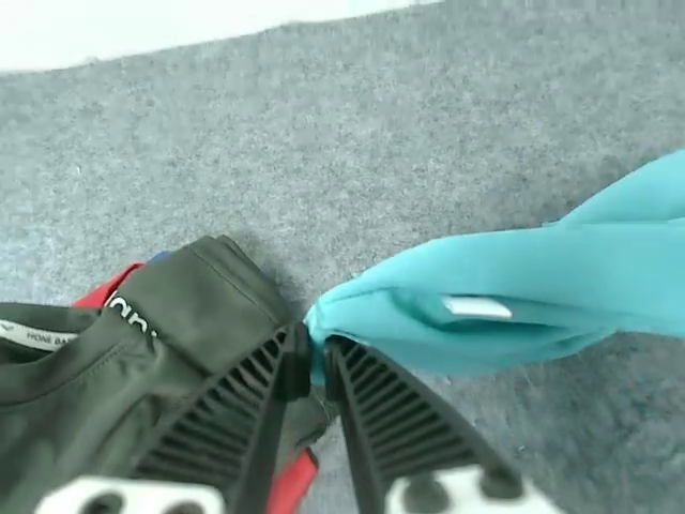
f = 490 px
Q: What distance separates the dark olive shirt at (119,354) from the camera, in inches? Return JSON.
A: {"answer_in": 8.5}
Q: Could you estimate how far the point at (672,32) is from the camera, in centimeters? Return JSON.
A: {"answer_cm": 29.3}
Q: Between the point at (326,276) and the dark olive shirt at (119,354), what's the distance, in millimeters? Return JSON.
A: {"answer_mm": 115}
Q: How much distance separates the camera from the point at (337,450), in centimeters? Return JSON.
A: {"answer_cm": 26.1}
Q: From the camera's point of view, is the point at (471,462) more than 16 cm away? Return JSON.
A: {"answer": false}
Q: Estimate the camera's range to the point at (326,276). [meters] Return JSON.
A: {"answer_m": 0.280}
